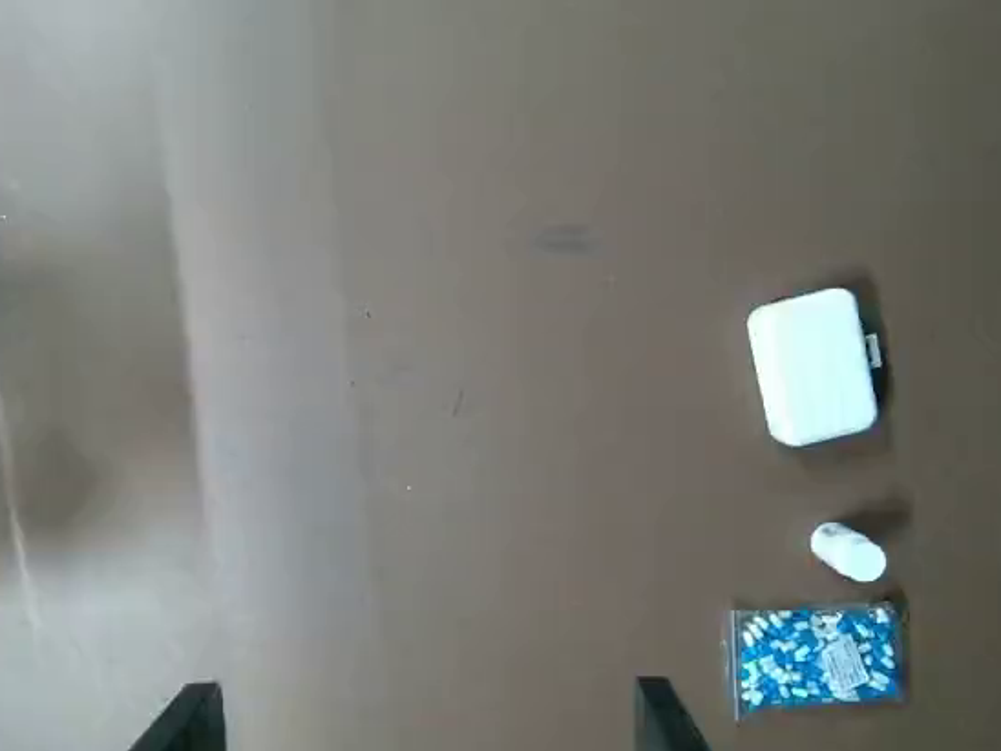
If the image were rotated a full 360 degrees, which side would the blue pill packet seen at <813, 655> be on, left or right? -> Right
If the blue pill packet seen at <813, 655> were pushed directly away from the centre of the photo, which way would it move in the image, left or right? -> Right
